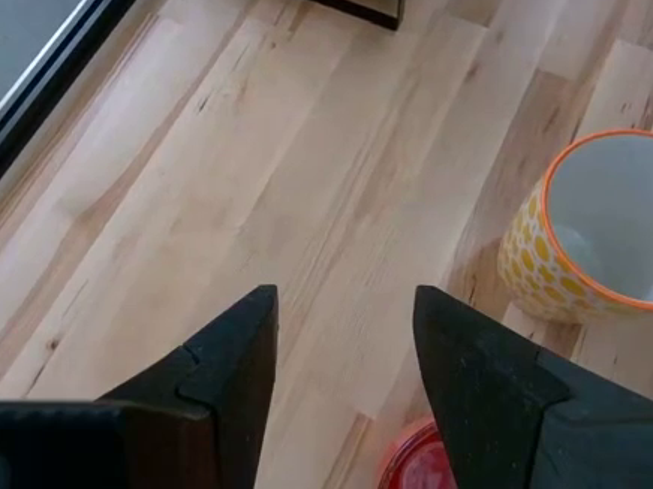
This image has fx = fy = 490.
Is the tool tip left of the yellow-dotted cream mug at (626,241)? yes
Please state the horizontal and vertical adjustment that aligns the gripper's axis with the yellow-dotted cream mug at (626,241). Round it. 0.17 metres to the right, 0.05 metres down
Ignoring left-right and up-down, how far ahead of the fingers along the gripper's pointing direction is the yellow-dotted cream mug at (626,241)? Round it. approximately 0.16 metres
